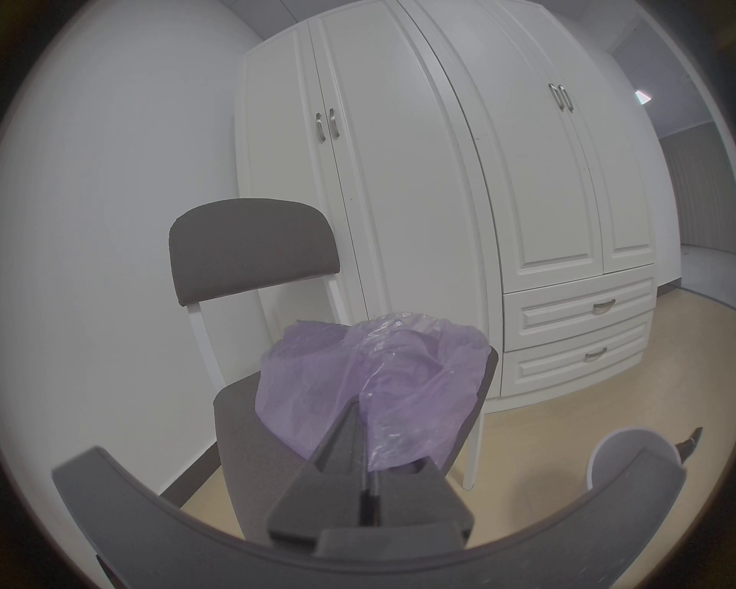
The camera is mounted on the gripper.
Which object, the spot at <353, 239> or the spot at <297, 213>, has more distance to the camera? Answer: The spot at <353, 239>.
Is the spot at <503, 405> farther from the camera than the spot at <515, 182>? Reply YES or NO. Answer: YES.
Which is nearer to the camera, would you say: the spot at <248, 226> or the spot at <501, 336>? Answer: The spot at <248, 226>.
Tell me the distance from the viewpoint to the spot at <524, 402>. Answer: 21 inches.
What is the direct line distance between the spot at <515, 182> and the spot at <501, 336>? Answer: 17 inches.
